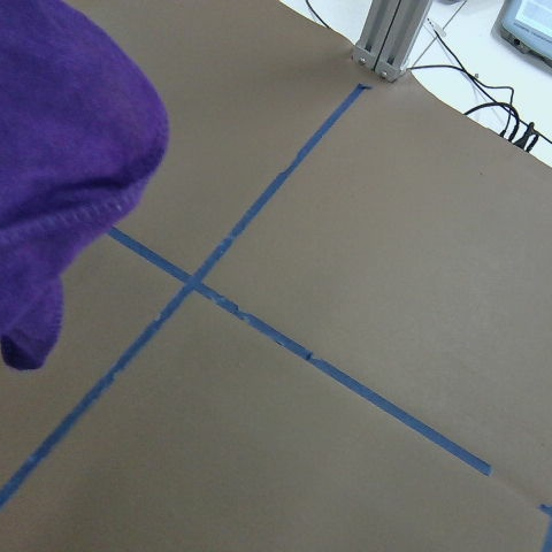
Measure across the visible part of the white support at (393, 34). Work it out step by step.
Actual size ≈ 6.4 cm
Edges: (365, 23), (414, 42)
Size in the image = √((414 − 365)² + (42 − 23)²) = 53 px
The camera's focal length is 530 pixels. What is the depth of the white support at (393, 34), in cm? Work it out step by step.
Distance from the camera = focal length × actual size / size in the image = 530 × 6.4 / 53 = 64.0 cm
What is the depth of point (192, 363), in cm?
45.5
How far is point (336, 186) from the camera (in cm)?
58.5
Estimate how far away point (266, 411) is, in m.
0.453
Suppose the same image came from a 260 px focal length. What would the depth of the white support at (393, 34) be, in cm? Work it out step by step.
Distance from the camera = focal length × actual size / size in the image = 260 × 6.4 / 53 = 31.4 cm
